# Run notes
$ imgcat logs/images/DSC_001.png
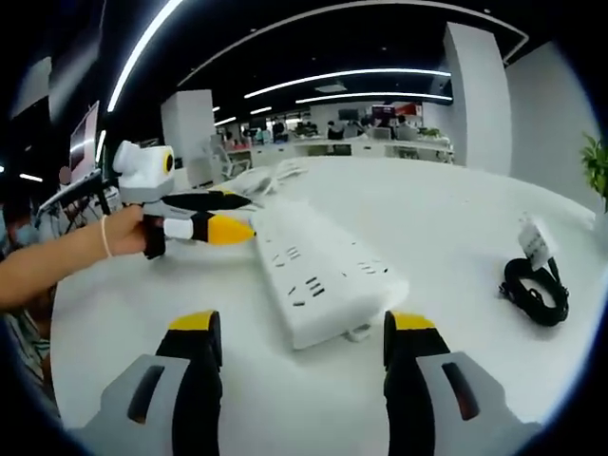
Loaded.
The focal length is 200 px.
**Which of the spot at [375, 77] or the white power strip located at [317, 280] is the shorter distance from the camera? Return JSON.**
{"estimate": "white power strip located at [317, 280]"}

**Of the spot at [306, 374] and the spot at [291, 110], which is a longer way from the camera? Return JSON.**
{"estimate": "spot at [291, 110]"}

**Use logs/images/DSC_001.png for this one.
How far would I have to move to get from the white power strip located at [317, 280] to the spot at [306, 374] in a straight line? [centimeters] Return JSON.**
{"estimate_cm": 6.5}

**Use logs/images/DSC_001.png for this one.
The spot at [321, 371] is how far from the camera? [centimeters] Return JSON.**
{"estimate_cm": 10.0}

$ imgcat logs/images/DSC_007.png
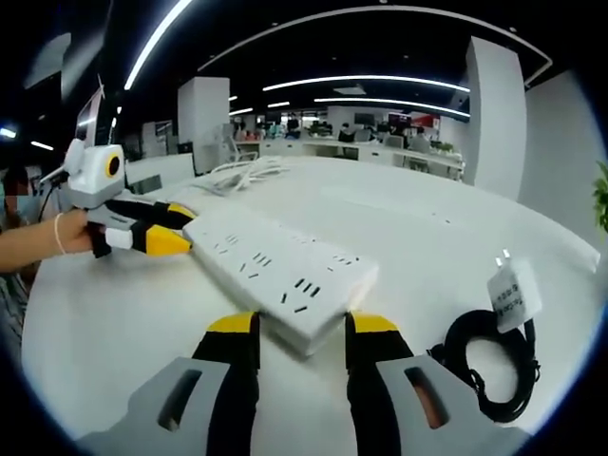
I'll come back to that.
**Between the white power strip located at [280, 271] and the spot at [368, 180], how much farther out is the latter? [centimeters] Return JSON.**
{"estimate_cm": 38.0}

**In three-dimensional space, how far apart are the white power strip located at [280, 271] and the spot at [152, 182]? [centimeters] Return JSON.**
{"estimate_cm": 206.1}

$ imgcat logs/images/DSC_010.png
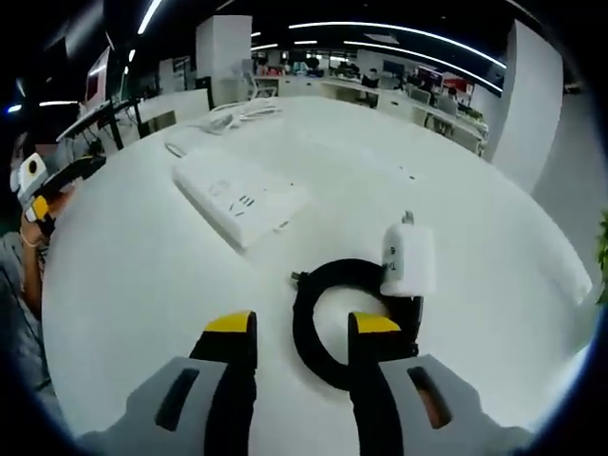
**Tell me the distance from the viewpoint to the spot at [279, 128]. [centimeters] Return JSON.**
{"estimate_cm": 43.5}

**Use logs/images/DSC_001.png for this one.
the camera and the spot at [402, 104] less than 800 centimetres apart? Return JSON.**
{"estimate": true}

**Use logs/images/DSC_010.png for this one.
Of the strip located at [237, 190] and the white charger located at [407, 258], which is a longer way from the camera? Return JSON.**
{"estimate": "strip"}

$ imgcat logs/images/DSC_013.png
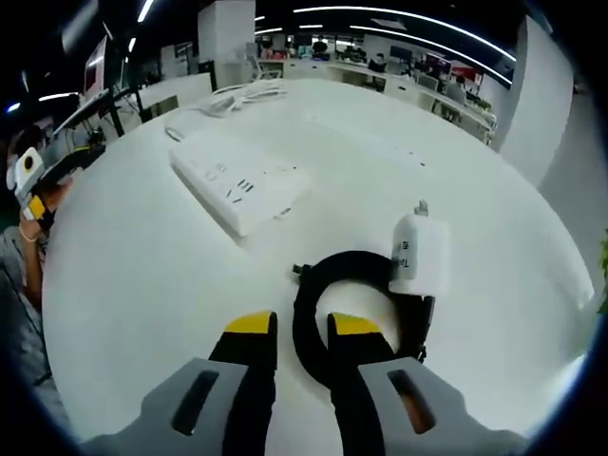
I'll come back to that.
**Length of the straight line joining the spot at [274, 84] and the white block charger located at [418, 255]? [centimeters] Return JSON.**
{"estimate_cm": 58.3}

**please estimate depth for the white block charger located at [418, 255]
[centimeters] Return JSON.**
{"estimate_cm": 10.1}

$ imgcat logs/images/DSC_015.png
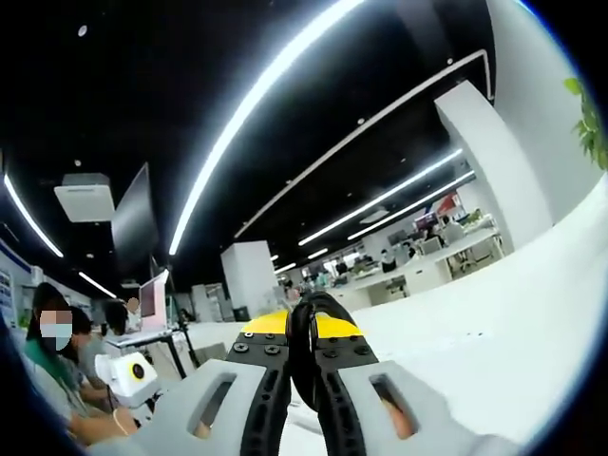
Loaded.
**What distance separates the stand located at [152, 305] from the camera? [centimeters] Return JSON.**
{"estimate_cm": 68.6}

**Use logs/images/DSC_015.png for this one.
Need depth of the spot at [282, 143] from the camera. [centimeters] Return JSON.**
{"estimate_cm": 259.5}

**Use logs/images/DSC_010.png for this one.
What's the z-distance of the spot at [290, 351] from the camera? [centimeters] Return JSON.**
{"estimate_cm": 12.1}

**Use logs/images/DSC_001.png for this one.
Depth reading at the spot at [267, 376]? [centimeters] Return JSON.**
{"estimate_cm": 9.9}

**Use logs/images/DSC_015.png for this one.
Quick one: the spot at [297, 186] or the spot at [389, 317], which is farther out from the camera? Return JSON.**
{"estimate": "spot at [297, 186]"}

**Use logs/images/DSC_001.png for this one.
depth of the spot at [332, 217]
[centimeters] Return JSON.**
{"estimate_cm": 29.8}

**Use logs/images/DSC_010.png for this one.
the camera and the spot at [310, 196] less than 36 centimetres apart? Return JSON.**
{"estimate": true}

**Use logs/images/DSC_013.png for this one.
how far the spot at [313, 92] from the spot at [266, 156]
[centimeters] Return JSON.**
{"estimate_cm": 50.3}

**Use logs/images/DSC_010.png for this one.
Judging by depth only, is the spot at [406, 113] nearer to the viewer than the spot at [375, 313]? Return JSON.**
{"estimate": false}

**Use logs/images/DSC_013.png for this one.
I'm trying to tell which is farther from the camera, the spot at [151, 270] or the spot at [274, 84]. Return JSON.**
{"estimate": "spot at [274, 84]"}

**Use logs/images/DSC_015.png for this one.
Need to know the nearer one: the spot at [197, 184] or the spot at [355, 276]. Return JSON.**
{"estimate": "spot at [197, 184]"}

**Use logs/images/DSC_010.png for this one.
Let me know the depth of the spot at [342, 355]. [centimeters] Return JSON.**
{"estimate_cm": 11.9}

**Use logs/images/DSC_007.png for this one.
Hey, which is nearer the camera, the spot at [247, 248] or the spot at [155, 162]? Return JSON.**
{"estimate": "spot at [247, 248]"}

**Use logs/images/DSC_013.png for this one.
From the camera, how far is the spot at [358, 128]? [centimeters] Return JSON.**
{"estimate_cm": 34.2}

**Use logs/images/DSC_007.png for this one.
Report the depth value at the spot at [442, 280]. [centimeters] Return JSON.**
{"estimate_cm": 16.1}

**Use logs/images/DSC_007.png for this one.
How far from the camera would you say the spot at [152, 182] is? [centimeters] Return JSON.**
{"estimate_cm": 153.4}

